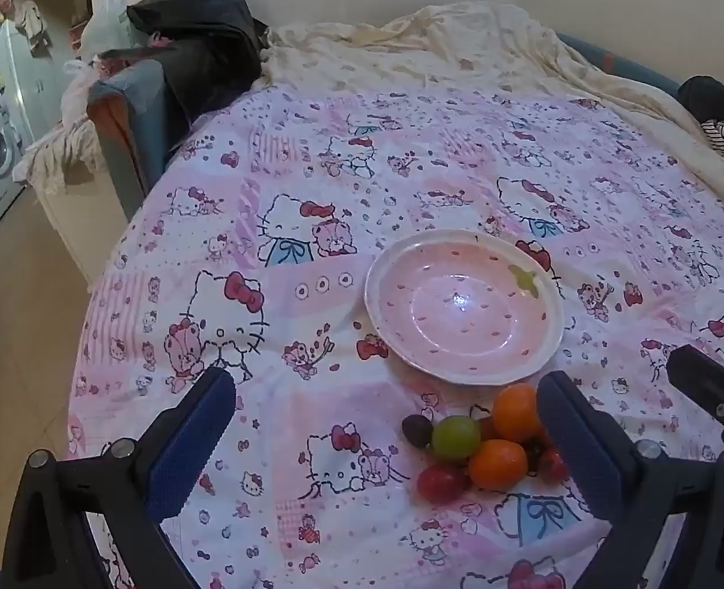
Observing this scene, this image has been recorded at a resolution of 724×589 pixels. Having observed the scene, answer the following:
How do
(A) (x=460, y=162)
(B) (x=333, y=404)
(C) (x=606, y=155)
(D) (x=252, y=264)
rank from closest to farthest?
(B) (x=333, y=404)
(D) (x=252, y=264)
(A) (x=460, y=162)
(C) (x=606, y=155)

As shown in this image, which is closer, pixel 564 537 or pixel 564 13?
pixel 564 537

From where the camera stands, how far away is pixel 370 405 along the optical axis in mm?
268

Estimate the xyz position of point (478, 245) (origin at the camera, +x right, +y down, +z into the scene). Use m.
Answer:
(0.134, -0.056, 0.392)

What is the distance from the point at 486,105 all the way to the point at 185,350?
0.837m

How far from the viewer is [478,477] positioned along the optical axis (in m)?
0.207

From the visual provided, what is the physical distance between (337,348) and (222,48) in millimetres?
1081

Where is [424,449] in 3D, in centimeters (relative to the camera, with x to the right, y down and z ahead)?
(4.7, 12.0, 25.3)

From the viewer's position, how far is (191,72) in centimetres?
61.6

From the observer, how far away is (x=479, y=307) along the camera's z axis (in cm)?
35.4

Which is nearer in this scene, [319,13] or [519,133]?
[519,133]

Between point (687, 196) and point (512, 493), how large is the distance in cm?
73.4

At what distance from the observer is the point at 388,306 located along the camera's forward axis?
0.343 meters

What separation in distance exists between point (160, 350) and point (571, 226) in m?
0.507

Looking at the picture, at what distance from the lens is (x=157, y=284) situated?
321 mm

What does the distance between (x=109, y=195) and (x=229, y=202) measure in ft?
1.543

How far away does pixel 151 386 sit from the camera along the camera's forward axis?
0.870 feet

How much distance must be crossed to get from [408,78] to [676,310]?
3.037ft

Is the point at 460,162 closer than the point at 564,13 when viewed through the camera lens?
Yes

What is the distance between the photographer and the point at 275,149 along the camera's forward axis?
51.9 centimetres

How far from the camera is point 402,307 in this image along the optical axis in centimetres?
35.1

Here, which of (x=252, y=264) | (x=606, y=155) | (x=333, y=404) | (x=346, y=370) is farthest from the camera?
(x=606, y=155)

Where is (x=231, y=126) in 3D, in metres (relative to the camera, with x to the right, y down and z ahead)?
(-0.211, -0.260, 0.493)
